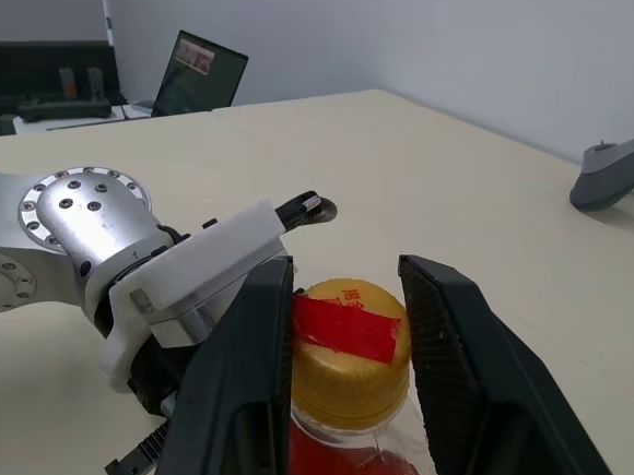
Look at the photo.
I want to know how far pixel (466, 341) is from the camera. Answer in millimeters. Answer in JSON.
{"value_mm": 67}
Find out if pixel (227, 337) is farther than 50 millimeters from the camera
Answer in JSON.
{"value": true}
How far is pixel (315, 311) from where the picture was taken, in millimeters? Answer in JSON.
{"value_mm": 90}
Check whether the distance from the camera to pixel (192, 287) is below 100 millimeters. Answer in JSON.
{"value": false}
Compute the depth of pixel (127, 281) in camera coordinates. Answer in millimeters. Answer in JSON.
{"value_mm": 152}
